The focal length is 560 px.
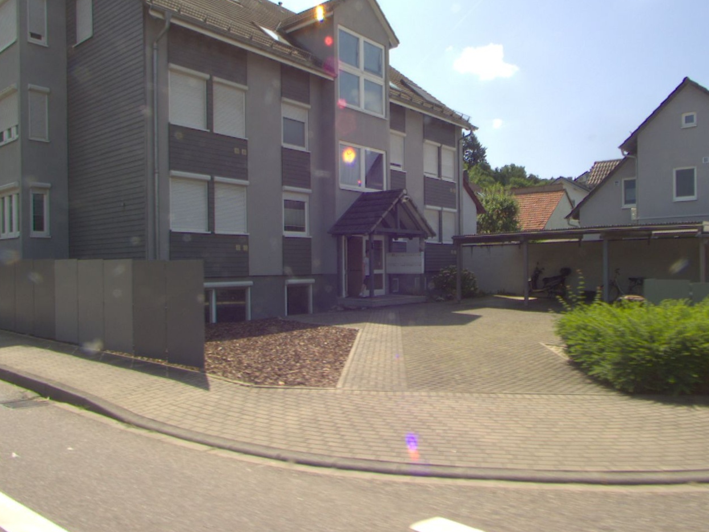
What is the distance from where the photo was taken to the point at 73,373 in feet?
25.1

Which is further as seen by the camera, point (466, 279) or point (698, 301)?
point (466, 279)

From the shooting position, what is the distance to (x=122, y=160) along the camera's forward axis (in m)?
14.7

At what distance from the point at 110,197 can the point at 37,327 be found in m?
5.10

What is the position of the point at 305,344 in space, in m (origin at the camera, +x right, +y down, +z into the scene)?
(-0.86, 1.34, 9.92)

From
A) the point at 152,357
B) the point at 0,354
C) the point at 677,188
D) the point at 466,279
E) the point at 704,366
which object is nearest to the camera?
the point at 704,366

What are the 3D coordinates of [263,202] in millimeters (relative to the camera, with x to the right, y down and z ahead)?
(-2678, -1802, 16613)

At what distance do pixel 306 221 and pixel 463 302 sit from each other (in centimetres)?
653

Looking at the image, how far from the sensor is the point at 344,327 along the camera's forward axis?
1209cm

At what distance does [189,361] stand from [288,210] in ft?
33.6

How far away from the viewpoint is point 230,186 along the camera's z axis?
15.8 m

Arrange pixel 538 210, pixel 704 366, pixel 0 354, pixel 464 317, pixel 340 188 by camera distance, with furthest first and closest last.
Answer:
1. pixel 538 210
2. pixel 340 188
3. pixel 464 317
4. pixel 0 354
5. pixel 704 366

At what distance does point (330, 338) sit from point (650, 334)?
19.0 ft

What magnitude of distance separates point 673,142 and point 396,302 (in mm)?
15343

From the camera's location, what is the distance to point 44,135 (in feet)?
53.4

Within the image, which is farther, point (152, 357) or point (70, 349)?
point (70, 349)

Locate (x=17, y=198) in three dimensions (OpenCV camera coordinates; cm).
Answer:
(-962, -186, 1630)

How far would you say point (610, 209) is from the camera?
27.2m

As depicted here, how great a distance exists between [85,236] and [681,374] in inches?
596

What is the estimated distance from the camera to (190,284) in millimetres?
7725

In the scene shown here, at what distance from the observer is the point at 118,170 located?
14820 mm

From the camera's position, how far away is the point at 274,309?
1695 centimetres
